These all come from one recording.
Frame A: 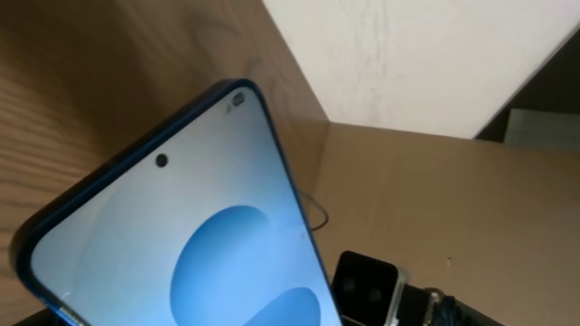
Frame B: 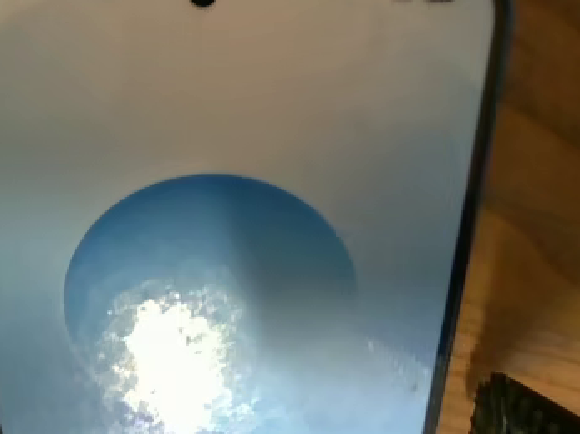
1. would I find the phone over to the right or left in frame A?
left
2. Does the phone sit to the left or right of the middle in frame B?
left
